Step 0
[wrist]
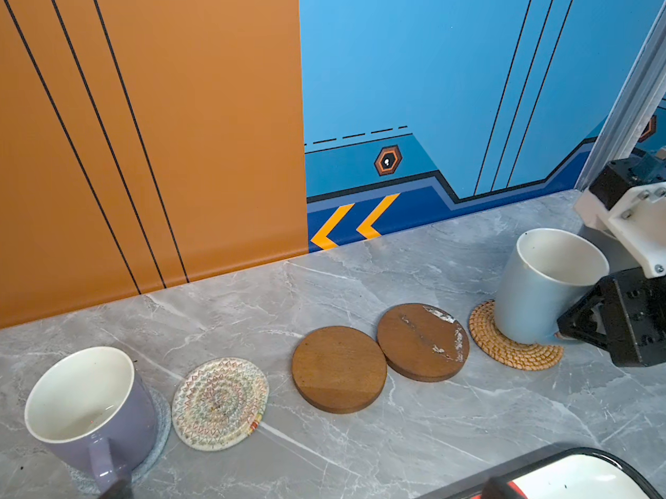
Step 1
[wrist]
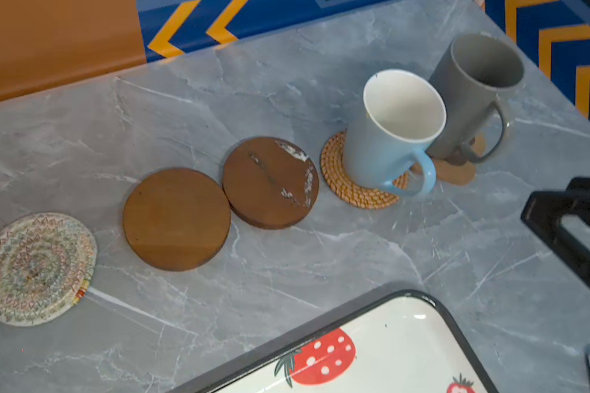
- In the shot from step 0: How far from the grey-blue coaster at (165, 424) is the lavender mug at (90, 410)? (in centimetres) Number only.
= 7.2
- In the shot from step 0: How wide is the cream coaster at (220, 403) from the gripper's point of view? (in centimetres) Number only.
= 10.4
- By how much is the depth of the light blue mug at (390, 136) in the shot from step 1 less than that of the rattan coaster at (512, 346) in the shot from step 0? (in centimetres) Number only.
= 6.3
